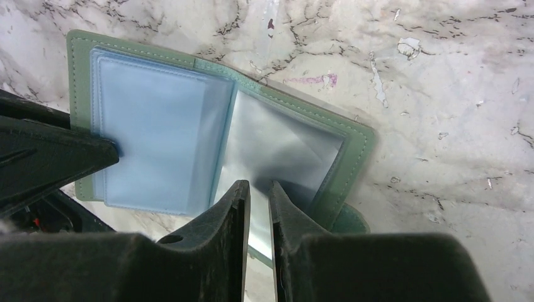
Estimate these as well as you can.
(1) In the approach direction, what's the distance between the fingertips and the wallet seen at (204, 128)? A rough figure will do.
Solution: around 1 inch
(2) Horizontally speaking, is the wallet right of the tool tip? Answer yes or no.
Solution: no
